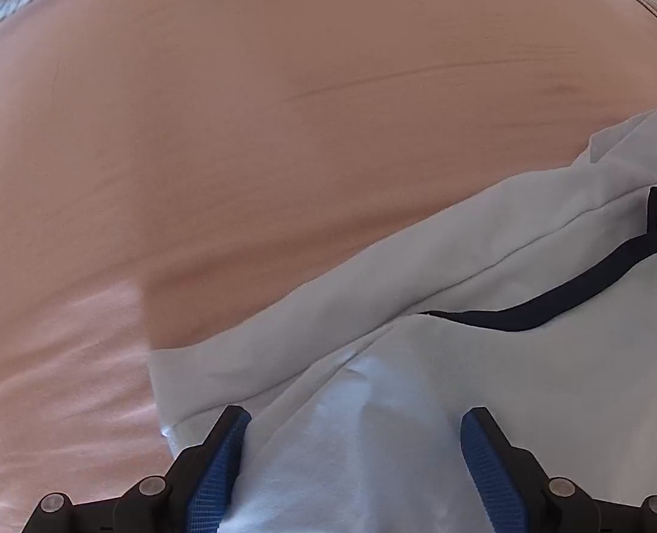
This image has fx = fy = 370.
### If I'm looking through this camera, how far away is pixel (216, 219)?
0.177 meters, roughly.

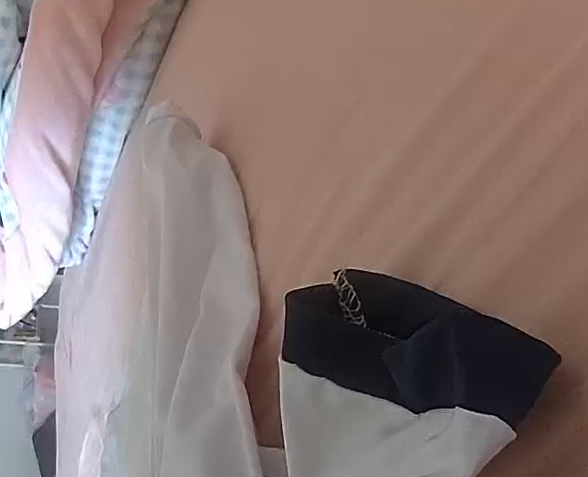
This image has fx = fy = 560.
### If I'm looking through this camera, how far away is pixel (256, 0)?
0.402 meters, roughly.

